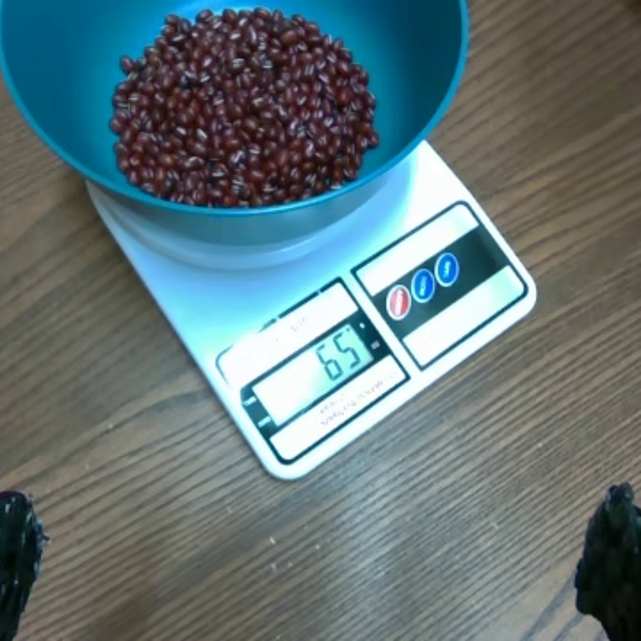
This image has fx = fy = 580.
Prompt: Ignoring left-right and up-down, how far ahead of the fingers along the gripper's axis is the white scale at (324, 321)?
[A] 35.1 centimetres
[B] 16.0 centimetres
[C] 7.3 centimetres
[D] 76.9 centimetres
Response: B

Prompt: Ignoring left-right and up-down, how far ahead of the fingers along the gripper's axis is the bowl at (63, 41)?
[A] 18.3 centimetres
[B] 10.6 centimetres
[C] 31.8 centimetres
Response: A

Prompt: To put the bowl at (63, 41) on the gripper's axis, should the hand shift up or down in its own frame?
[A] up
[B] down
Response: A

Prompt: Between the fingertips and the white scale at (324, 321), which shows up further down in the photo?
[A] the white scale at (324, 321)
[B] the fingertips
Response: B

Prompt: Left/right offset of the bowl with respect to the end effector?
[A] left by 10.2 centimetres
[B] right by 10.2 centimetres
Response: A

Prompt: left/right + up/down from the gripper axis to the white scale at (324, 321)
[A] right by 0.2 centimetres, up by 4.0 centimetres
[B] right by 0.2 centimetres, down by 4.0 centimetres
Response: B

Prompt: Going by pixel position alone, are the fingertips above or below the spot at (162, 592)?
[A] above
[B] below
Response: A

